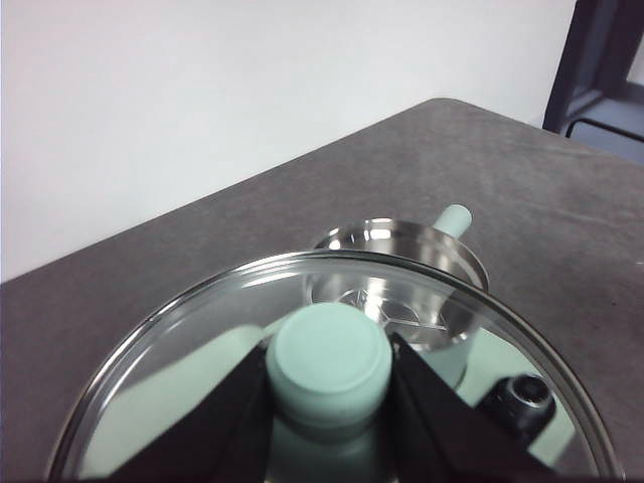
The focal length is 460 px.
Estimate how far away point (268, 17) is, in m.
0.644
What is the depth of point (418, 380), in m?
0.093
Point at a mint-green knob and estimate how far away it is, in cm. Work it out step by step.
Location: (329, 354)
Edge pixels: (329, 303), (329, 428)
Size in pixels = 428 − 303 = 125 px
Actual size ≈ 3.0 cm
Distance = focal length × actual size ÷ size in pixels = 460 × 3.0 ÷ 125 = 11.0 cm
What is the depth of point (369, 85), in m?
0.850
